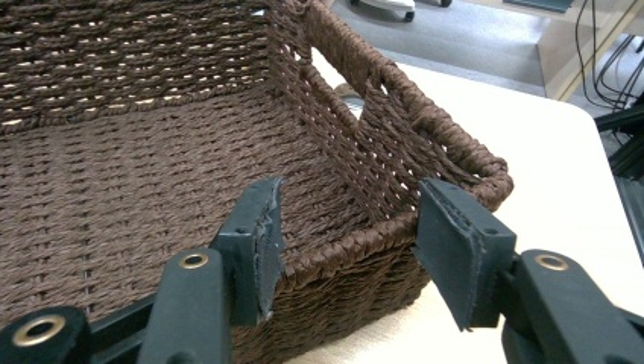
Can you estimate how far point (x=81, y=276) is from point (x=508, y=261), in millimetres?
roughly 240 mm
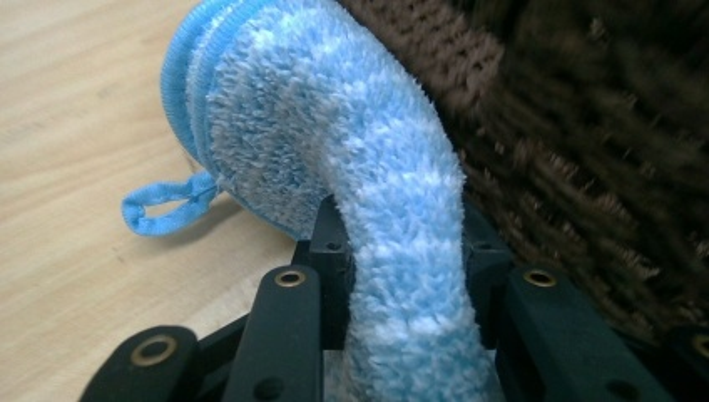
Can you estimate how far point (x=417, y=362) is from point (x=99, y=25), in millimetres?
roughly 262 mm
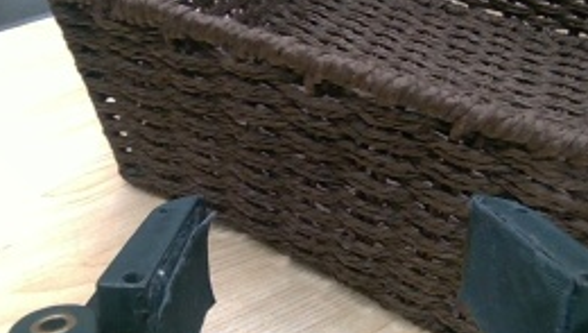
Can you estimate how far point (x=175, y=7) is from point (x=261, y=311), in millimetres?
roughly 133 mm
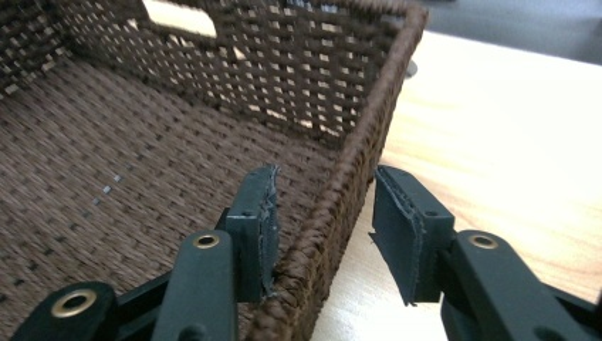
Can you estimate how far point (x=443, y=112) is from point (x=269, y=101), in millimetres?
roughly 162 mm
